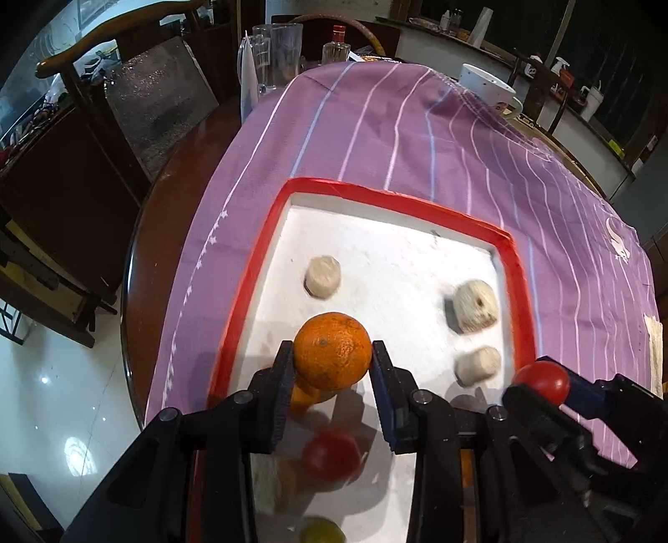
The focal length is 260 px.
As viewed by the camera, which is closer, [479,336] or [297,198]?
[479,336]

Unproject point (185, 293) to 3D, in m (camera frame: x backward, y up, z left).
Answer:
(-0.170, -0.009, 0.110)

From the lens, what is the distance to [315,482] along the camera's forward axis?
0.395 ft

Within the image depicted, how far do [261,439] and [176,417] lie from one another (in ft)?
0.096

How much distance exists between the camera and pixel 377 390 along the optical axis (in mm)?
98

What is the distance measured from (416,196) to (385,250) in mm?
65

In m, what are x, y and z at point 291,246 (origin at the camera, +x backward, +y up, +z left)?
(-0.190, 0.026, 0.031)

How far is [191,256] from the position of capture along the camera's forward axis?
18.1 cm

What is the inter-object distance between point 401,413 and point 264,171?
206 mm

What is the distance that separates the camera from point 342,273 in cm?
18.4

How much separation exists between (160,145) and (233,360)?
503 millimetres

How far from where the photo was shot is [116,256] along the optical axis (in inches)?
28.00

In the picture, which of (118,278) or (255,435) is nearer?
(255,435)

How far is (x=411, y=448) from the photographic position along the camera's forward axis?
0.218 ft

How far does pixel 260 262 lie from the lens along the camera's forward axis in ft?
0.539

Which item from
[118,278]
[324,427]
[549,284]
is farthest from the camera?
[118,278]

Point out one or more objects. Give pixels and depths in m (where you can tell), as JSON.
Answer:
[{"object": "wooden chair", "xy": [125, 83]}, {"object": "white cup", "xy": [486, 85], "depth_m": 0.255}, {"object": "purple striped tablecloth", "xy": [417, 137], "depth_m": 0.243}, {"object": "red fruit", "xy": [330, 455], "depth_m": 0.109}, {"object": "green fruit", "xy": [321, 532]}]

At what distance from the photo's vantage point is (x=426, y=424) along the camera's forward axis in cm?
6.5
